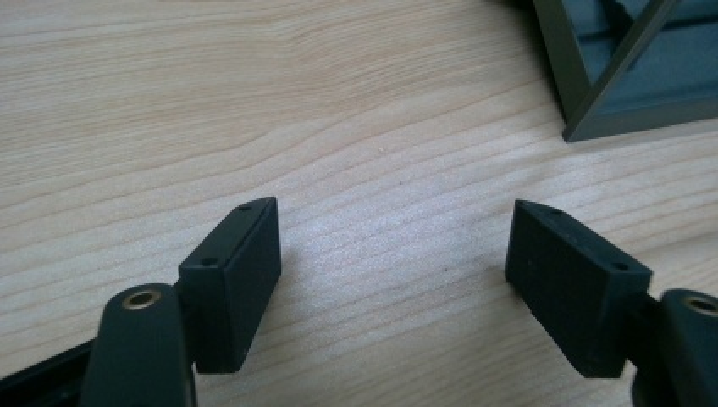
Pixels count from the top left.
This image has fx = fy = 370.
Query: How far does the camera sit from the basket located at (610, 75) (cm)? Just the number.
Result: 11.0
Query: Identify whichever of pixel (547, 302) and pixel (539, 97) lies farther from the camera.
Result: pixel (539, 97)
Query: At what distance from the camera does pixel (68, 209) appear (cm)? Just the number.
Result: 11.9
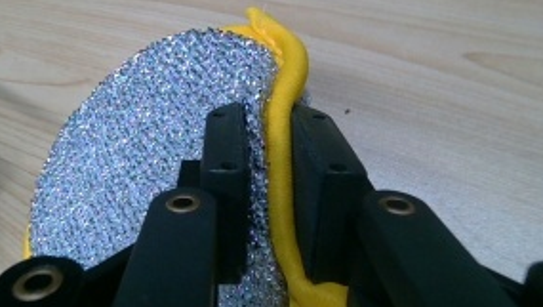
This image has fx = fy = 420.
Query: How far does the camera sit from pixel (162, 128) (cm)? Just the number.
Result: 11.5
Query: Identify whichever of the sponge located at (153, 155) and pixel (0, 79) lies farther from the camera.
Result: pixel (0, 79)
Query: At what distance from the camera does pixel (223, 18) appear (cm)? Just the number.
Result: 19.4
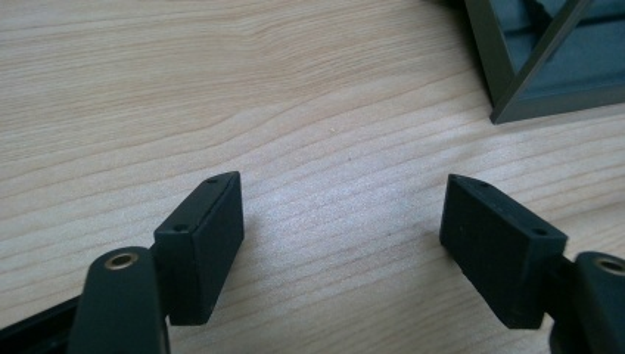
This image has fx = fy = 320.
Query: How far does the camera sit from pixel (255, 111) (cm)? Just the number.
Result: 13.6
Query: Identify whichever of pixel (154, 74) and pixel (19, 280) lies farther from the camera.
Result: pixel (154, 74)
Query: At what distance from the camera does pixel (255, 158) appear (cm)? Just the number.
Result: 12.5
